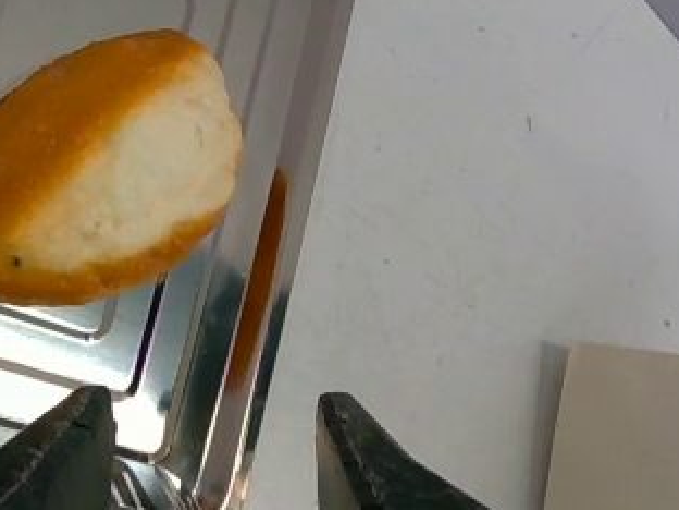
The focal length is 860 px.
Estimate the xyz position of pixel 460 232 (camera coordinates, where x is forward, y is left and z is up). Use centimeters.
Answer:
(53.1, -7.2, 1.3)

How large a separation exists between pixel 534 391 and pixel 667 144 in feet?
0.833

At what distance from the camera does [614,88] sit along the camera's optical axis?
2.155ft

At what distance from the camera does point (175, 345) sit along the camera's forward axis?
39.3 cm

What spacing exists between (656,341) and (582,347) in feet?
0.471

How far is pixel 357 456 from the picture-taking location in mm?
110

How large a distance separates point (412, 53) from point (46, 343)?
0.281 m

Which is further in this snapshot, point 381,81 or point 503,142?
point 503,142

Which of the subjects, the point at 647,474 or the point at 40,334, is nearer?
the point at 40,334

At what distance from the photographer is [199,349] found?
0.402 m

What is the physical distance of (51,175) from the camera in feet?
1.000

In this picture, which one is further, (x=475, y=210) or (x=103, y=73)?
(x=475, y=210)

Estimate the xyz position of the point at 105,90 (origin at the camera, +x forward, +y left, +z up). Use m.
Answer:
(0.321, 0.089, 0.062)

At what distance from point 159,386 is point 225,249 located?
0.075 metres

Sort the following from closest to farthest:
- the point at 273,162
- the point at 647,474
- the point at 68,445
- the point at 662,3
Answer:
the point at 68,445
the point at 273,162
the point at 647,474
the point at 662,3

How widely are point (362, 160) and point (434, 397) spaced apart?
143 millimetres

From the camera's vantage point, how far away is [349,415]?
132 mm

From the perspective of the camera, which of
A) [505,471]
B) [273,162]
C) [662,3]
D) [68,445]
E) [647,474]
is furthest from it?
[662,3]

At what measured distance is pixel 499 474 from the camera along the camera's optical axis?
1.755ft

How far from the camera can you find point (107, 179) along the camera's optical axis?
1.030 feet

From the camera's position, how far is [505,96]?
57.2 centimetres

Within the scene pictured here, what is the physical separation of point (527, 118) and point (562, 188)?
5.5cm

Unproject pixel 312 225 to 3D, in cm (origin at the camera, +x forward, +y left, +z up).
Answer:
(45.7, 1.5, 1.5)
